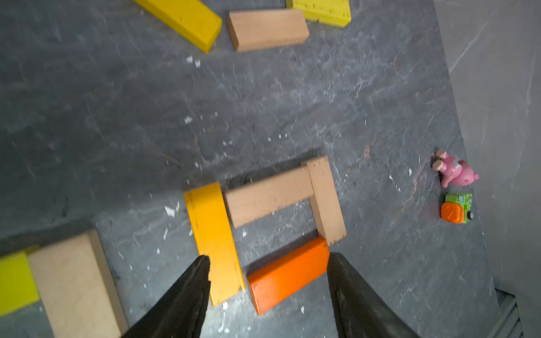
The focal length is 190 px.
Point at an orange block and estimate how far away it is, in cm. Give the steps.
Pixel: (288, 273)
Edges: (252, 296), (329, 254)
Apparent span = √((329 − 252)² + (296 − 254)²) = 88 px
True span ≈ 8.8 cm
Distance from the camera = focal length × true span ÷ apparent span = 190 × 8.8 ÷ 88 = 19.0 cm
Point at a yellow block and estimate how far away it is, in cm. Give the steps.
Pixel: (205, 206)
Edges: (201, 187), (229, 297)
Apparent span = √((229 − 201)² + (297 − 187)²) = 114 px
True span ≈ 8.9 cm
Distance from the camera = focal length × true span ÷ apparent span = 190 × 8.9 ÷ 114 = 14.8 cm
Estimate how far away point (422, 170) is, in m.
0.307
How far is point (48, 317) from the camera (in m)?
0.115
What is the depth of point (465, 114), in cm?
41.1
